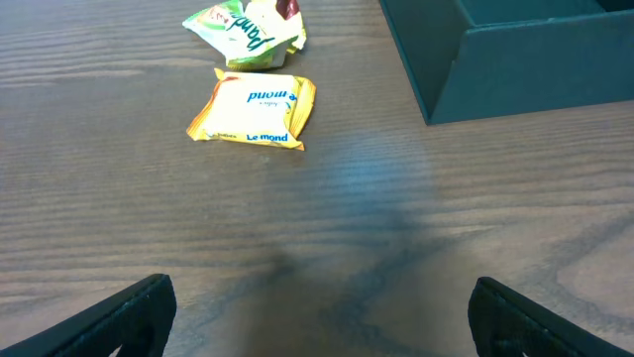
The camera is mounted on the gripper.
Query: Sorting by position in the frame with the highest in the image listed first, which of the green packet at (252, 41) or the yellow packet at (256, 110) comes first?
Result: the green packet
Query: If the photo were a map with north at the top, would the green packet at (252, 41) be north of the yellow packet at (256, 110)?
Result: yes
